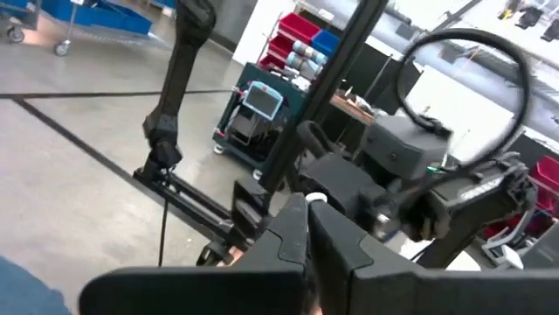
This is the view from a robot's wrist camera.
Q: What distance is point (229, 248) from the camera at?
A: 60.1 cm
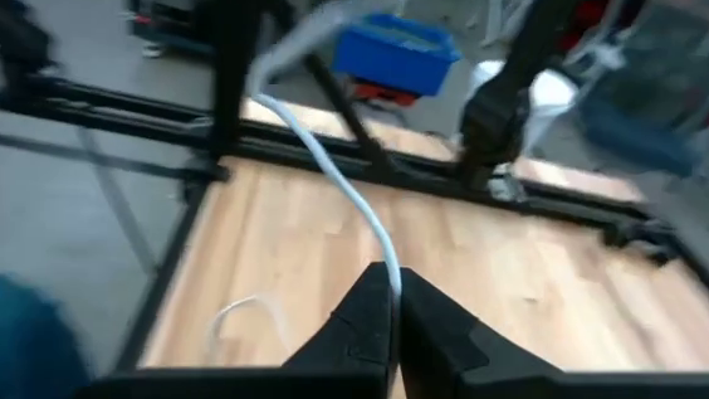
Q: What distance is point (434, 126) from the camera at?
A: 241.8 cm
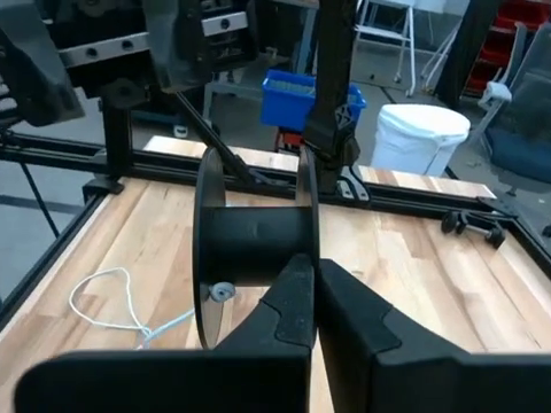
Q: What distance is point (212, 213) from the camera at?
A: 12.3 cm
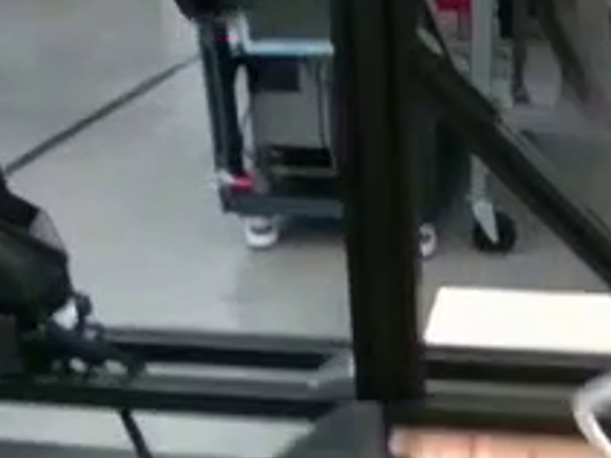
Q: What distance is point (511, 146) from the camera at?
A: 47.5 cm
